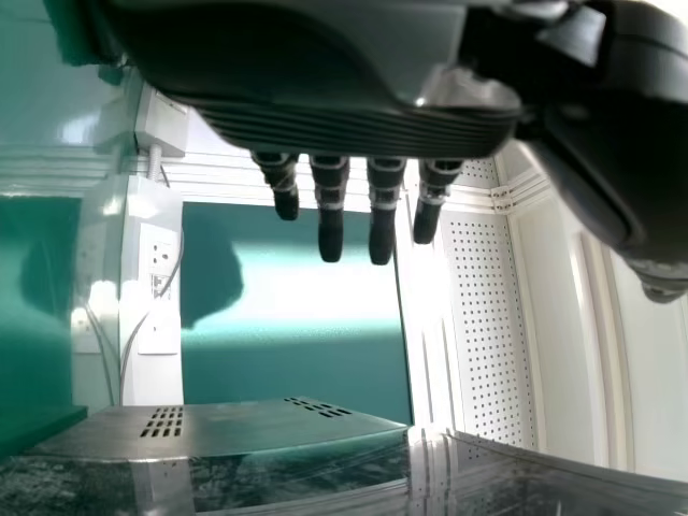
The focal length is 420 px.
Query: What is the distance between the camera and the spot at pixel [182, 127], in mm?
Result: 562 mm.
Query: What is the distance between the camera and the spot at pixel [520, 210], in mm?
Result: 818 mm.
Query: What is the distance between the camera and the spot at pixel [75, 430], in mm?
Result: 208 mm.
Query: What is the distance between the camera and the spot at pixel [501, 392], in mm?
Result: 763 mm.
Query: What is the distance between the camera and the spot at pixel [606, 376], in mm?
Result: 657 mm.
Query: What is the distance between the camera and the spot at pixel [344, 299], in mm?
Result: 664 mm.
Query: distance camera the spot at pixel [525, 192]
Measure in mm.
Result: 803 mm.
